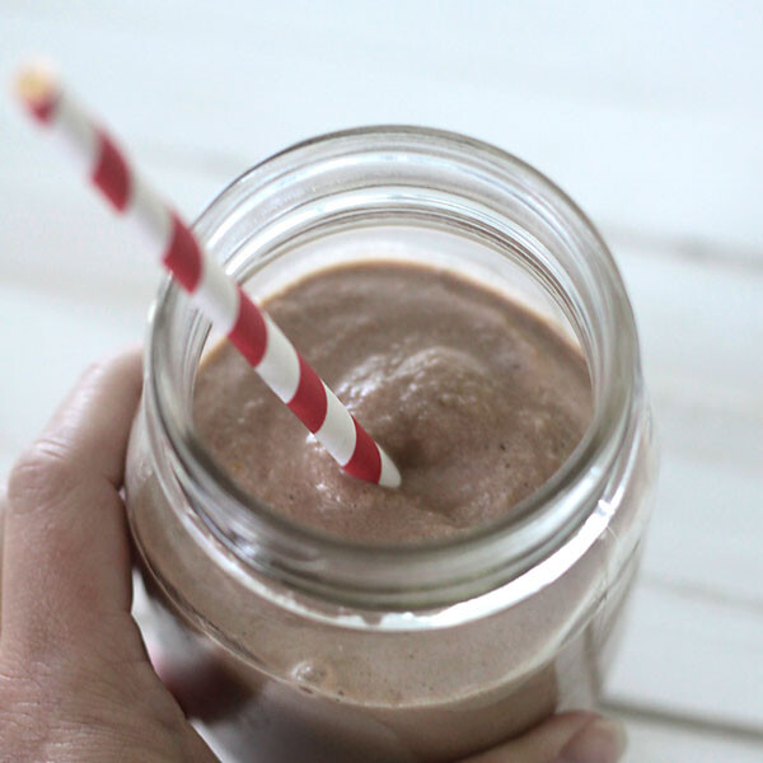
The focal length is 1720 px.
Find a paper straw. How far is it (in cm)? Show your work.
Pixel: (207, 284)
Endpoints: (24, 70), (387, 486)
Apparent size = √((387 - 24)² + (486 - 70)²) = 552 px
Physical size ≈ 8.5 cm
Depth = focal length · physical size / apparent size = 1720 · 8.5 / 552 = 26.5 cm
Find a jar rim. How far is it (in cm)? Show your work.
Pixel: (454, 553)
Endpoints: (347, 130), (458, 599)
Apparent size = √((458 - 347)² + (599 - 130)²) = 482 px
Physical size ≈ 8.0 cm
Depth = focal length · physical size / apparent size = 1720 · 8.0 / 482 = 28.5 cm
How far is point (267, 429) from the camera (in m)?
0.325
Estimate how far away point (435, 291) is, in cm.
34.3
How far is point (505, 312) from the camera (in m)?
0.343
